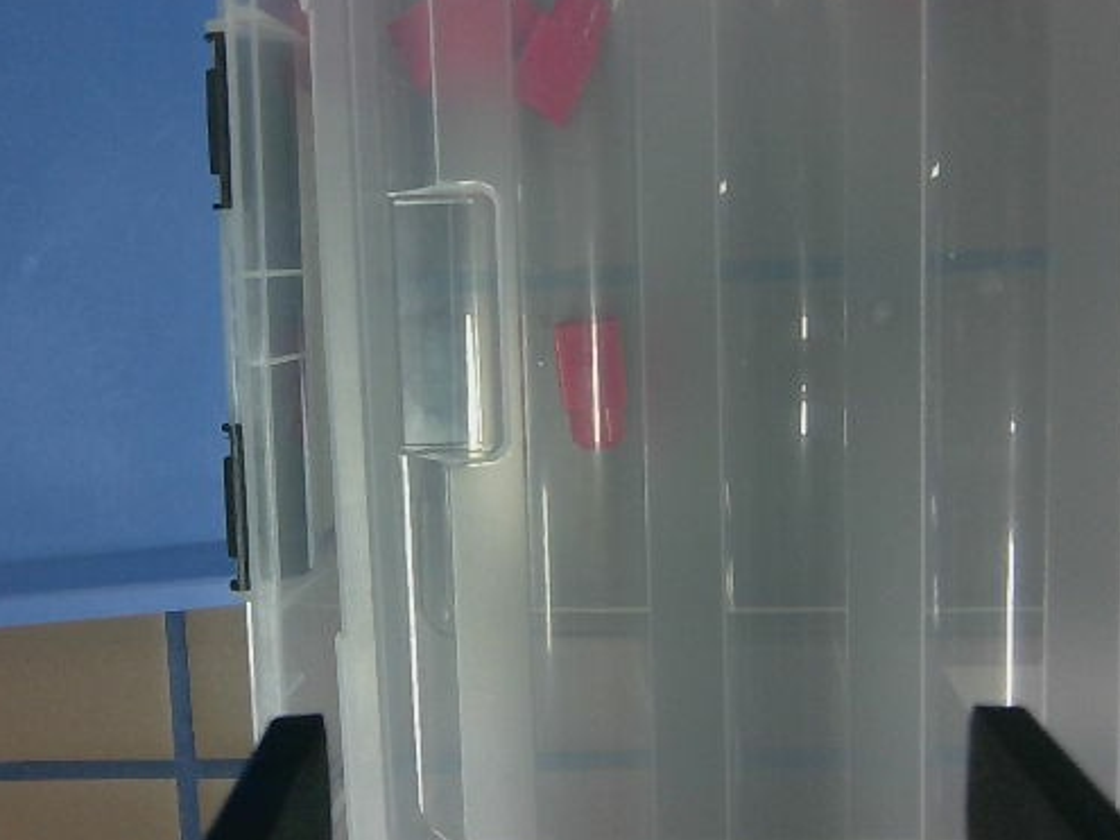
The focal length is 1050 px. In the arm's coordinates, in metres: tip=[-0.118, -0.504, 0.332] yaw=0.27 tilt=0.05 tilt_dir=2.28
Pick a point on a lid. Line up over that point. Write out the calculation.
Lid: pixel (28, 390)
Where the gripper would land: (609, 431)
Gap right in the image ≈ -0.275 m
Gap up in the image ≈ 0.024 m
Image right, in the arm's axes = (cos(yaw), sin(yaw)) = (cos(0.27), sin(0.27)) = (0.964, 0.267)
Image up, in the arm's axes = (-sin(yaw), cos(yaw)) = (-0.267, 0.964)
Move = gap right × image right + gap up × image up = -0.275 × (0.964, 0.267) + 0.024 × (-0.267, 0.964) = (-0.272, -0.050) m
New position = tip + move = (-0.118, -0.504) + (-0.272, -0.050) = (-0.390, -0.554) m
Distance to move = √((-0.272)² + (-0.050)²) = 0.277 m
Lined up to begin with (within 0.02 m)? 0.277 ≥ 0.02, so no
